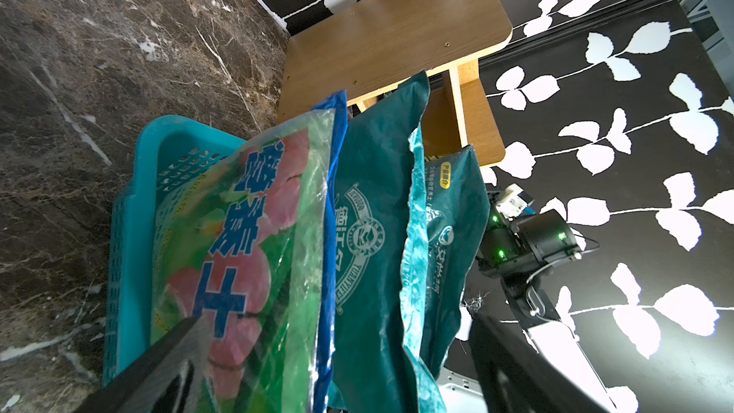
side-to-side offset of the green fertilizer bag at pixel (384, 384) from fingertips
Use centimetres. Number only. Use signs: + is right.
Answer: 2.0
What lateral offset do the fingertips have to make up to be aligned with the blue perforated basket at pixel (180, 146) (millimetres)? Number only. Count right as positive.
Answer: -128
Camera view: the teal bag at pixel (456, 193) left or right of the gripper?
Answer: right
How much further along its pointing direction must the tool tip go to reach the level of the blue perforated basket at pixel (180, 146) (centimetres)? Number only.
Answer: 14.1
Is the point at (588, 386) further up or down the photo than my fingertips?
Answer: down
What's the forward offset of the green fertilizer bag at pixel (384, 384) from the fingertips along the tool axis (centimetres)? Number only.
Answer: 1.0
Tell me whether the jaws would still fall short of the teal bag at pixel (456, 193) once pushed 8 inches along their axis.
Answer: no
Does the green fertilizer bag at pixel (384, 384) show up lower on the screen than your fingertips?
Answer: yes
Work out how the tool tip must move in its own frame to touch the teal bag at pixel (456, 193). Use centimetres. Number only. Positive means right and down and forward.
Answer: 10.6, 3.8, 15.2
